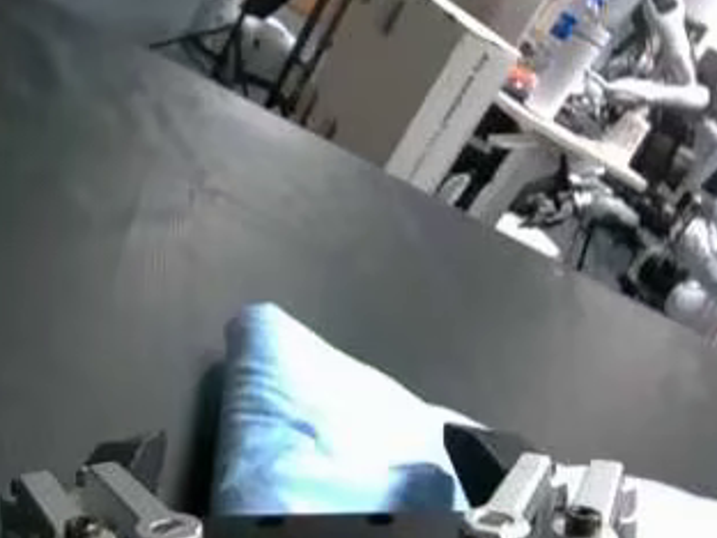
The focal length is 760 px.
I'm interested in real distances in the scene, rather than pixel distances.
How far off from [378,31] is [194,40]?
7.121 feet

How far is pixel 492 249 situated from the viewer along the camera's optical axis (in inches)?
23.68

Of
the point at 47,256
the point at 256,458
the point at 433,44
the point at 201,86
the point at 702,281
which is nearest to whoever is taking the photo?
the point at 256,458

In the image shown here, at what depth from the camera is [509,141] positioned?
146.3cm

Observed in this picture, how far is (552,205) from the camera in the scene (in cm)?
232.0

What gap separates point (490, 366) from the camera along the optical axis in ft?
1.39

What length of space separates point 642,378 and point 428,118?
85.4cm

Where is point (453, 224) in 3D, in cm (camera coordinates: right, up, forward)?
(7.2, 3.5, 60.1)

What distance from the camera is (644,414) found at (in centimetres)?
49.7

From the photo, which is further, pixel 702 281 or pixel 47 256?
pixel 702 281

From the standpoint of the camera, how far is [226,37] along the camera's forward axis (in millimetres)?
3635

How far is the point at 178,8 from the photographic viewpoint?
4.07m

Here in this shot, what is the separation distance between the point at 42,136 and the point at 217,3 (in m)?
3.67

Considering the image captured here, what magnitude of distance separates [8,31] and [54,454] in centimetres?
31.8

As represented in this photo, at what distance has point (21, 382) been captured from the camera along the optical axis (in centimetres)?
22.2

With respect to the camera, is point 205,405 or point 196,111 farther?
point 196,111

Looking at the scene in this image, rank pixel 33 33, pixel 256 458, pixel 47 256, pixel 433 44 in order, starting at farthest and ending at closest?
pixel 433 44 → pixel 33 33 → pixel 47 256 → pixel 256 458

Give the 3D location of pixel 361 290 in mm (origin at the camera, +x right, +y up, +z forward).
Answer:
(1, -12, 413)

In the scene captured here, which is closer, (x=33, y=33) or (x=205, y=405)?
(x=205, y=405)

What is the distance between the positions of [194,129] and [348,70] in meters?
1.30

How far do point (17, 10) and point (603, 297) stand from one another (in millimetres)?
505

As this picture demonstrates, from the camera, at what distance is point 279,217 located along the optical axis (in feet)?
1.41

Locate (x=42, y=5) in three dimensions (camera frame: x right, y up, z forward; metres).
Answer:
(-0.215, 0.178, 0.490)
